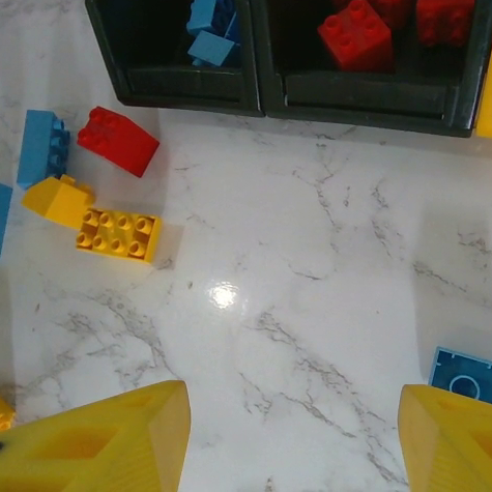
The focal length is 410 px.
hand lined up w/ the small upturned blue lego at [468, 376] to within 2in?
no

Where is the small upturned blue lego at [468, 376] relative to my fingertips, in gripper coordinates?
3.2in right; 2.4in down; 3.0in forward

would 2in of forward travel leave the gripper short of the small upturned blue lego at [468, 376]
yes

